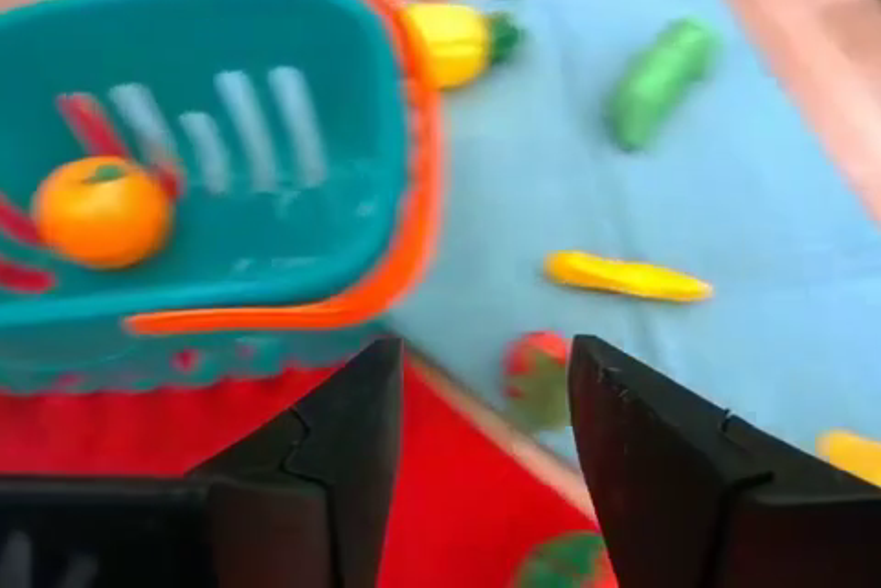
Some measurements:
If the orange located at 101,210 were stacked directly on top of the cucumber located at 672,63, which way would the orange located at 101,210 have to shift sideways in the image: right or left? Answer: right
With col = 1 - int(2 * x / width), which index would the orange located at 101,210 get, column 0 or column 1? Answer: column 1
